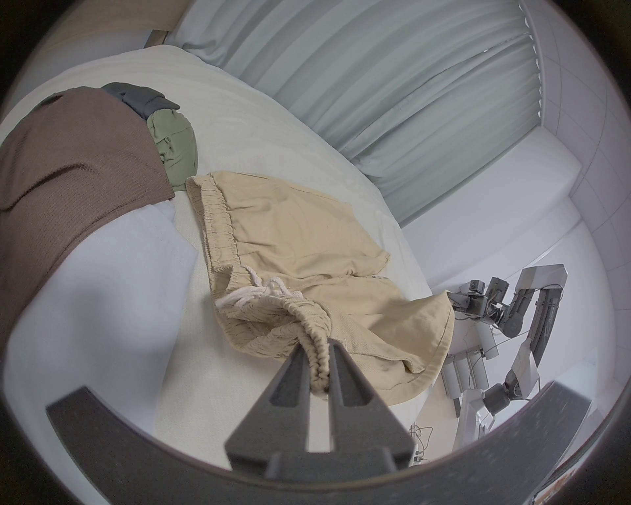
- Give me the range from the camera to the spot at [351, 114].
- 38.4 inches
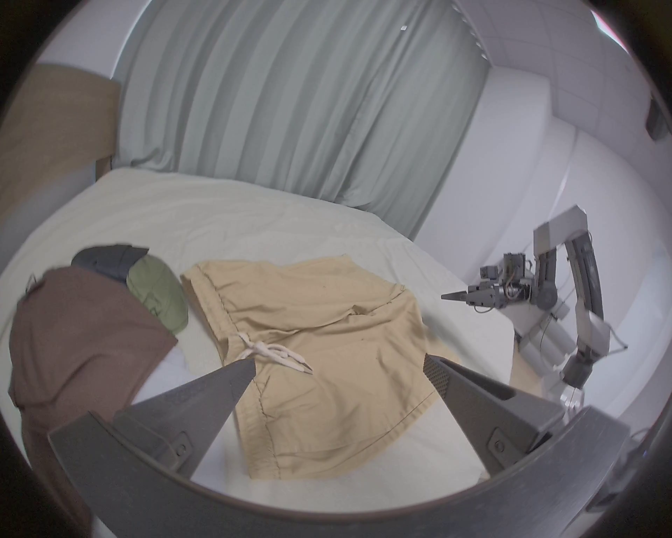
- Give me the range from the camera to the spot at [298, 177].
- 46.4 inches
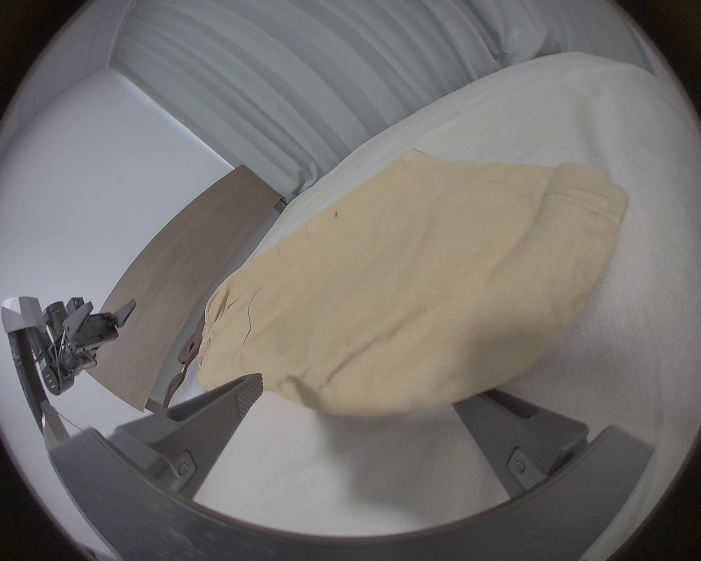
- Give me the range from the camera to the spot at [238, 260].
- 38.7 inches
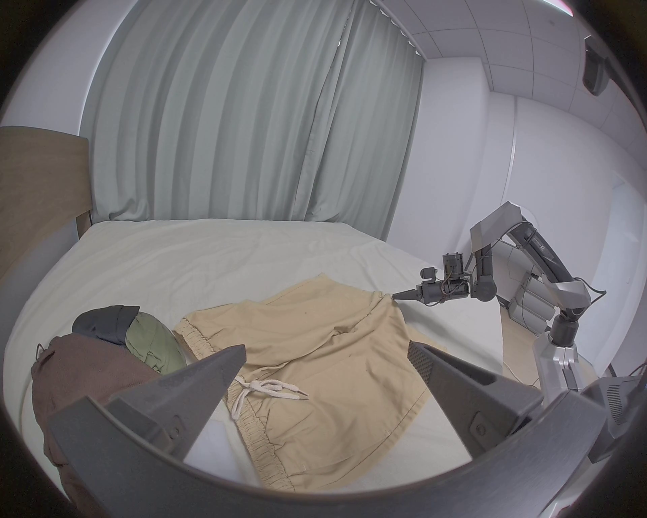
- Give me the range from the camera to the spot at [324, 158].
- 51.4 inches
